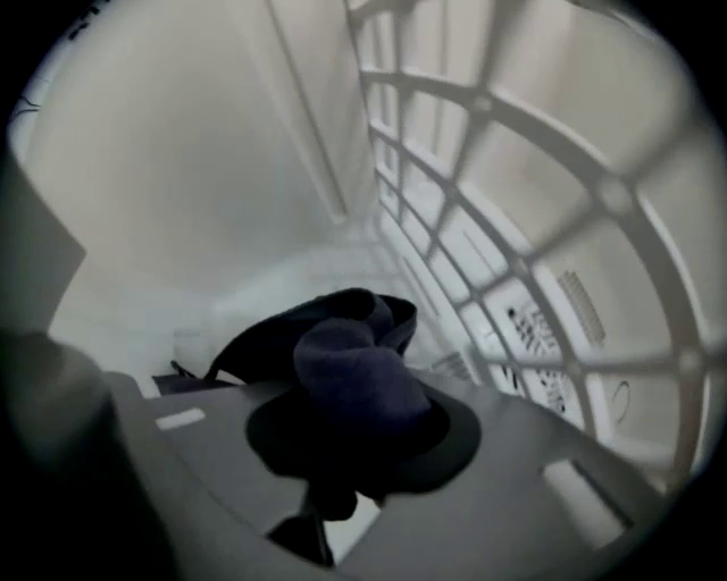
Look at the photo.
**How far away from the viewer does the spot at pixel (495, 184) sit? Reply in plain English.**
Measured from the camera, the spot at pixel (495, 184) is 5.0 in away.

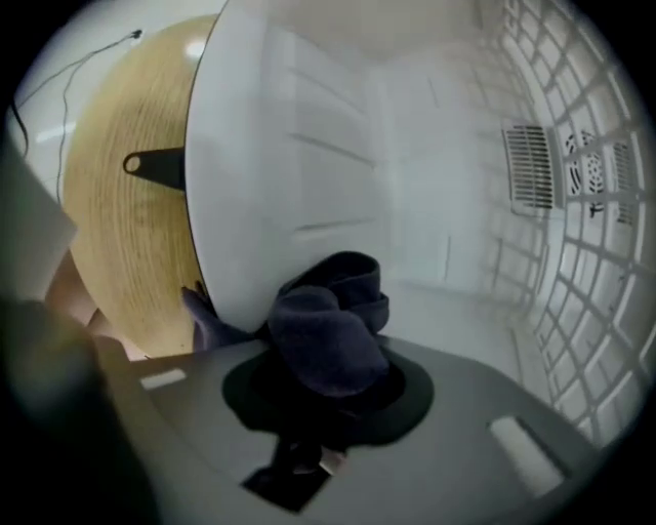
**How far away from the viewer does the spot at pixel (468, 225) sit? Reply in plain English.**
Measured from the camera, the spot at pixel (468, 225) is 4.9 in away.

